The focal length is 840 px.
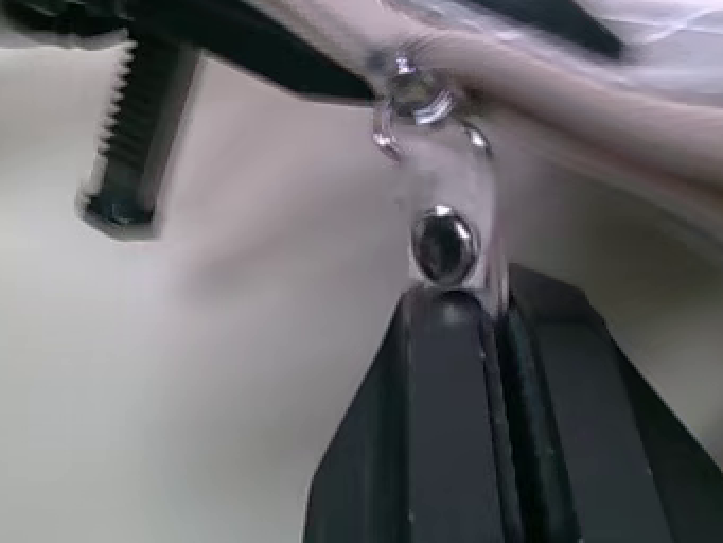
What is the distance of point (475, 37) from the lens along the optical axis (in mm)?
85

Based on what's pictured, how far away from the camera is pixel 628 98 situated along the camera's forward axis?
74mm

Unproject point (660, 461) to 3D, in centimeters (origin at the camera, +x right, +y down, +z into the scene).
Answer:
(2.3, 1.4, 6.4)

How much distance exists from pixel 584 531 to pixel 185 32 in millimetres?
93

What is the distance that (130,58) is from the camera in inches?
5.46

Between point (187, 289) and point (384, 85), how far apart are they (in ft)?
0.26

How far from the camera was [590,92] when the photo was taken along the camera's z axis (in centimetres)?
7.6

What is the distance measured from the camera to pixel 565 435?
6.4cm

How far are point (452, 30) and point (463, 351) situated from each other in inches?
1.41

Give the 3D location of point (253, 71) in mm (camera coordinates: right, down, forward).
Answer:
(-15, -29, 120)

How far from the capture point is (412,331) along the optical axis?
0.239 ft

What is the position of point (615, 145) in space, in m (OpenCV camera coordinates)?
(0.023, -0.012, 0.076)

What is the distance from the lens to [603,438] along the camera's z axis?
64 millimetres

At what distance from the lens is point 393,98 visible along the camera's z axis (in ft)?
0.29

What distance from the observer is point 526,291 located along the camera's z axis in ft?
0.26
